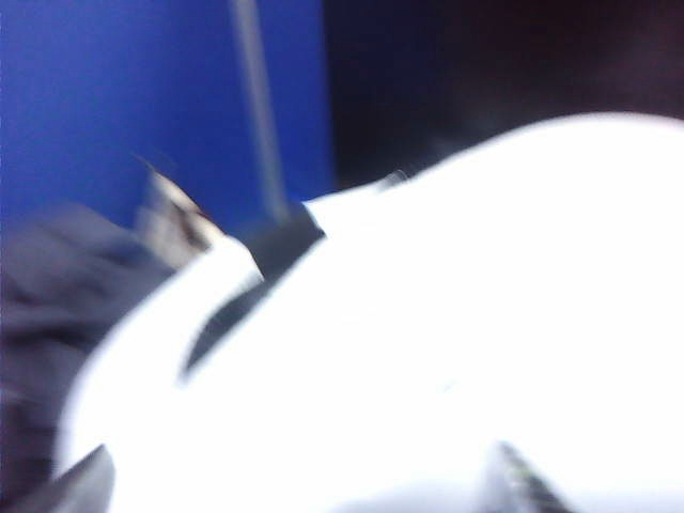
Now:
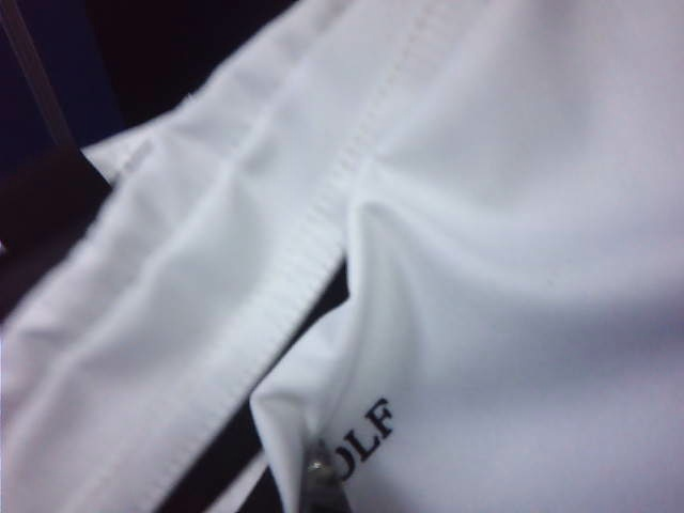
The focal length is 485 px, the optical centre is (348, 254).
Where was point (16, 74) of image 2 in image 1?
[241, 92]
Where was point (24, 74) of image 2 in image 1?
[247, 92]
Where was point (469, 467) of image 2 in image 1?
out of view
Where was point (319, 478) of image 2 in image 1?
on the gripper
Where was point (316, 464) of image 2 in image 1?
on the gripper
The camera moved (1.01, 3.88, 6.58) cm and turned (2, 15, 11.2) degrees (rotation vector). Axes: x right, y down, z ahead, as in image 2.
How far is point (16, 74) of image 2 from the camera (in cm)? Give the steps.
Same point in image 1: (241, 92)
Lens distortion: small
Corrected for the turn = (241, 92) rotated by (-2, -15, -11.2) degrees = (67, 133)
Parallax in y = 133 − 74 = 59 px
Pixels from centre = 133 − 254 = -121 px
Depth = (focal length × move down − pixels from centre × move ahead) ÷ parallax = (485 × 3.88 − (-121) × 6.58) ÷ 59 = (1881.8 − (-796.18)) ÷ 59 = 2677.98 ÷ 59 = 45.4 cm
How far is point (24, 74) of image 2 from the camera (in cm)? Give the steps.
Same point in image 1: (247, 92)
Lens distortion: small
Corrected for the turn = (247, 92) rotated by (-2, -15, -11.2) degrees = (74, 133)
Parallax in y = 133 − 74 = 59 px
Pixels from centre = 133 − 254 = -121 px
Depth = (focal length × move down − pixels from centre × move ahead) ÷ parallax = (485 × 3.88 − (-121) × 6.58) ÷ 59 = (1881.8 − (-796.18)) ÷ 59 = 2677.98 ÷ 59 = 45.4 cm
